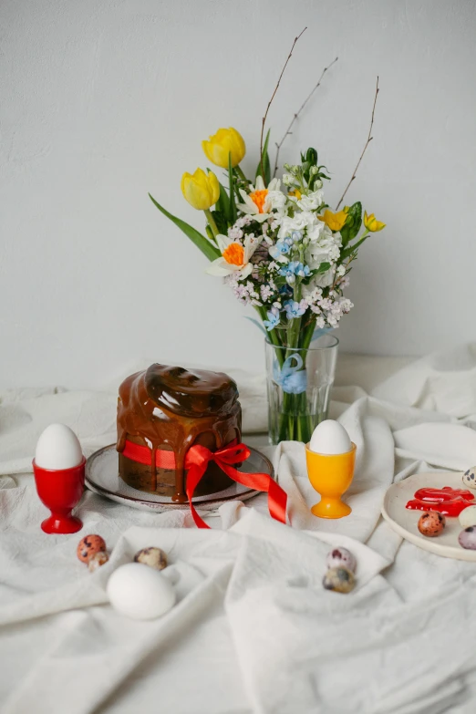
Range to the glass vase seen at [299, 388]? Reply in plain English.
The estimated depth of the glass vase seen at [299, 388] from the camera is 126cm.

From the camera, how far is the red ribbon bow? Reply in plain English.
The camera's distance to the red ribbon bow comes out to 116cm.

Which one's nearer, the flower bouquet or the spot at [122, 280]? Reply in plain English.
Of the flower bouquet and the spot at [122, 280], nearest the camera position is the flower bouquet.

